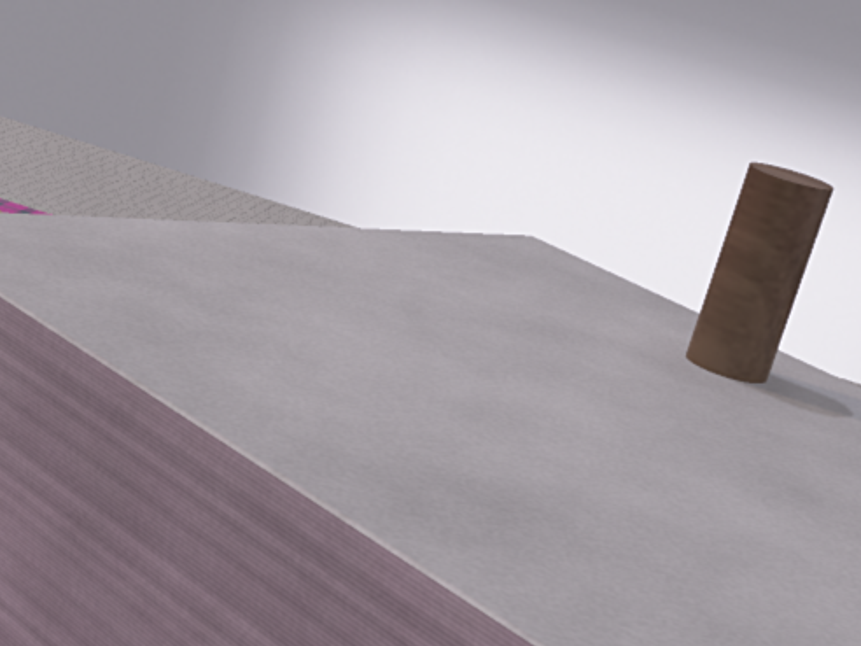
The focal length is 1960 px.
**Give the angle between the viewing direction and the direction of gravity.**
about 76°

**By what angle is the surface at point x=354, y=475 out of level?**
about 0°

